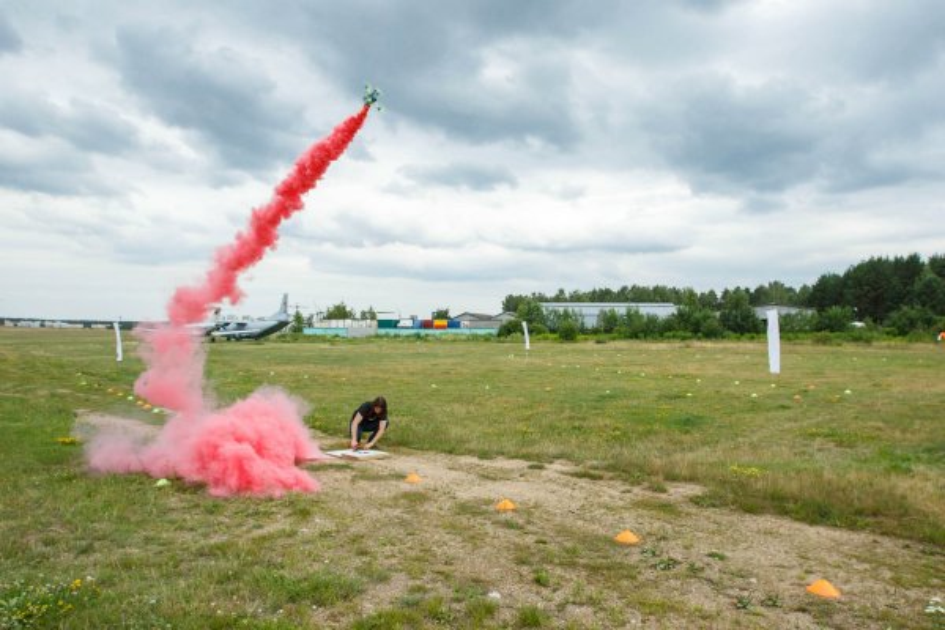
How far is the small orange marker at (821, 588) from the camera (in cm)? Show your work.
Edge pixels: (807, 585), (840, 596)
True size across the view ≈ 34.2 cm
Apparent size = √((840 - 807)² + (596 - 585)²) = 35 px
Focal length ≈ 680 px
Distance from the camera = focal length · true size / apparent size = 680 · 34.2 / 35 = 664.5 cm
